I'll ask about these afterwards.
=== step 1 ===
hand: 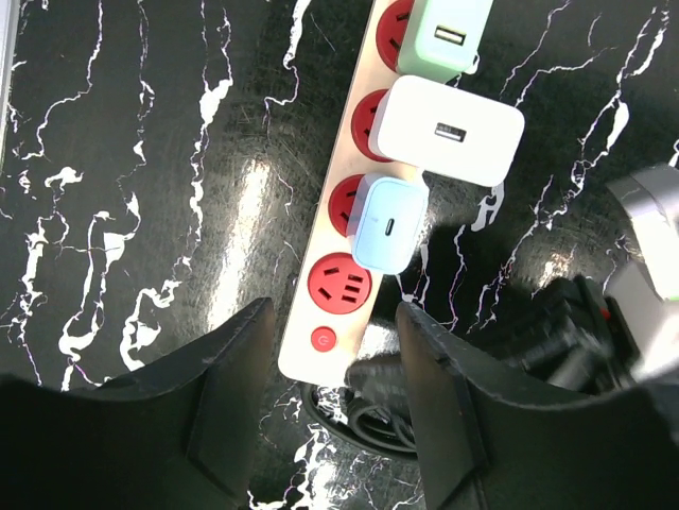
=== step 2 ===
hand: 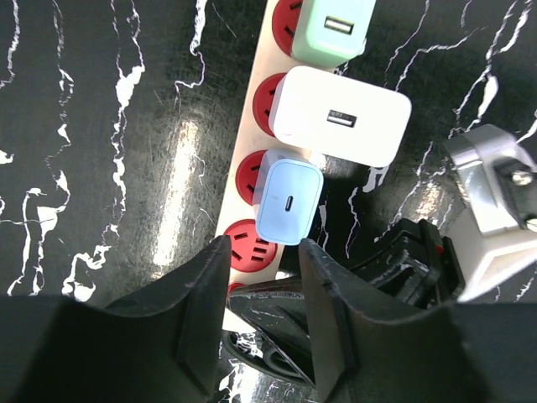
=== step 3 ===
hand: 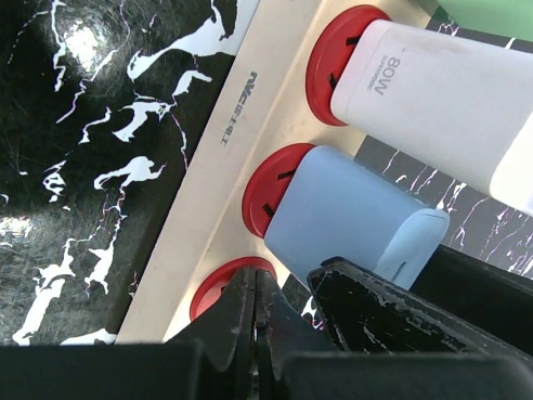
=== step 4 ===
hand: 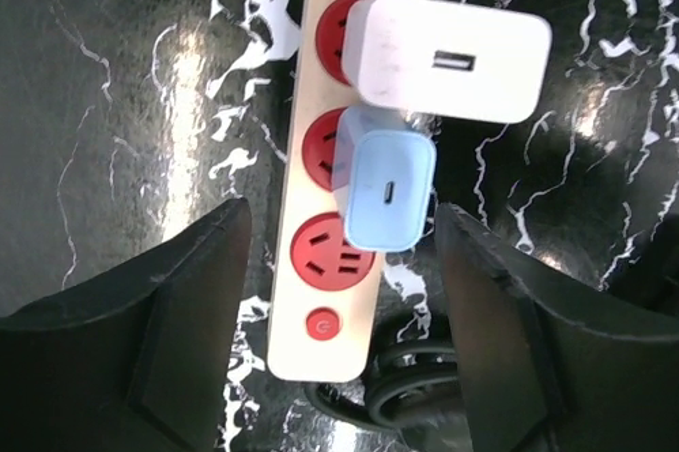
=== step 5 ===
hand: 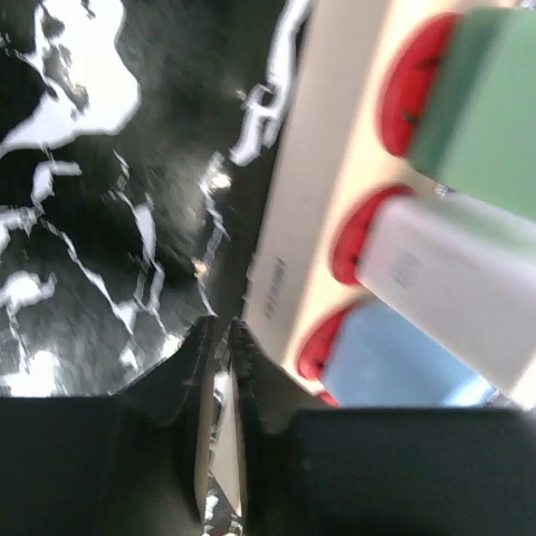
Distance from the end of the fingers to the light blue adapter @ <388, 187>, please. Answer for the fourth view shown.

~1.2 inches

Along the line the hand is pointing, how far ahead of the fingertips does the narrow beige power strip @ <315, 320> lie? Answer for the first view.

~1.9 inches

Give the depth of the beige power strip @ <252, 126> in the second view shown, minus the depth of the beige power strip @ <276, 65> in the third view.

2.7 inches

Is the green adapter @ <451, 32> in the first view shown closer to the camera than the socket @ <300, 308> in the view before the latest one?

Yes

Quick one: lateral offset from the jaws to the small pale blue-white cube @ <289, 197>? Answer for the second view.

Right by 0.5 inches

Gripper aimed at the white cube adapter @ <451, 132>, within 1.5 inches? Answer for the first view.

No

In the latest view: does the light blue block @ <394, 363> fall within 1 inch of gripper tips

No

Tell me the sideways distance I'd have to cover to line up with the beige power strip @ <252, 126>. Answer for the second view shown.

Left by 0.4 inches

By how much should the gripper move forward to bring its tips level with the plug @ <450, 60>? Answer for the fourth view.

~1.4 inches

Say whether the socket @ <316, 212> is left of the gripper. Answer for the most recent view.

No

